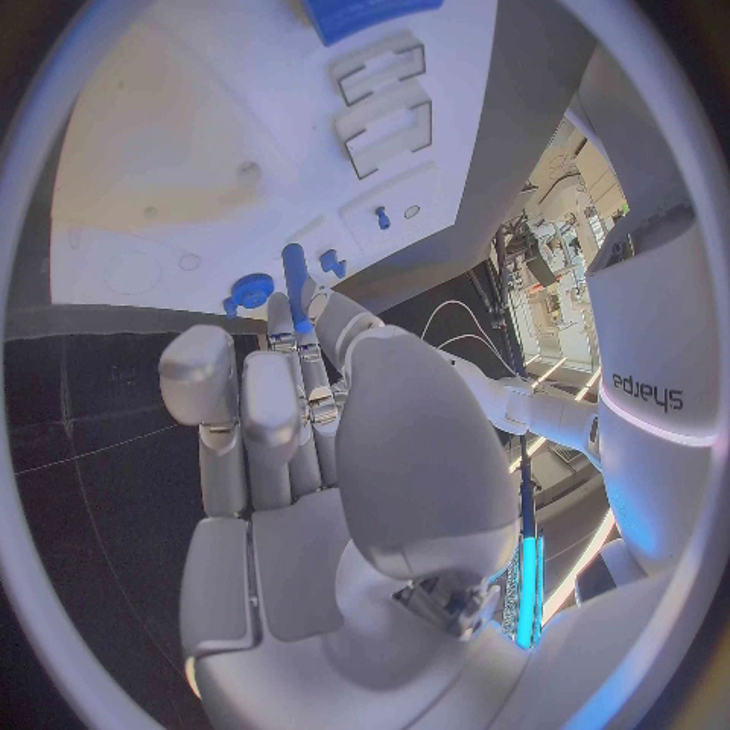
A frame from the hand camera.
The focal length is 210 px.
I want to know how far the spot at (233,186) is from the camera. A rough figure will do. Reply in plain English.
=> The estimated depth of the spot at (233,186) from the camera is 12 cm.
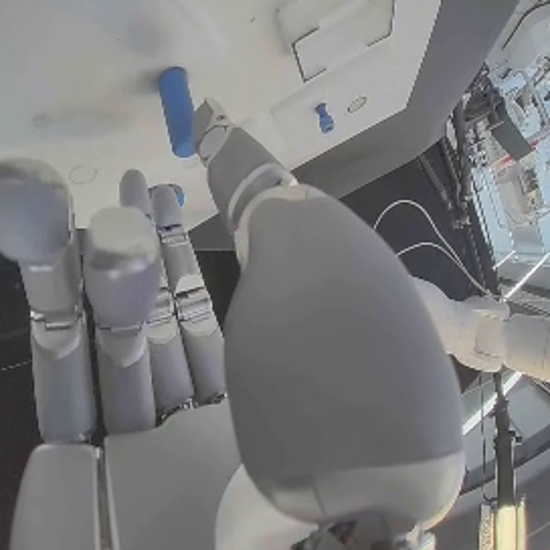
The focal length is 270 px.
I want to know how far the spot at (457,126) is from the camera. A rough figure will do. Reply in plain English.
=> The estimated depth of the spot at (457,126) from the camera is 60 cm.
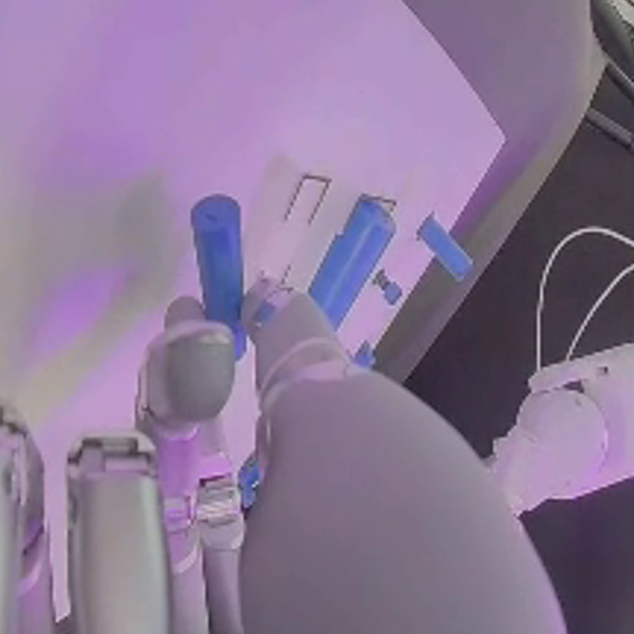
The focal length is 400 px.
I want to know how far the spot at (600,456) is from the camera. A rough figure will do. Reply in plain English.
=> The estimated depth of the spot at (600,456) from the camera is 31 cm.
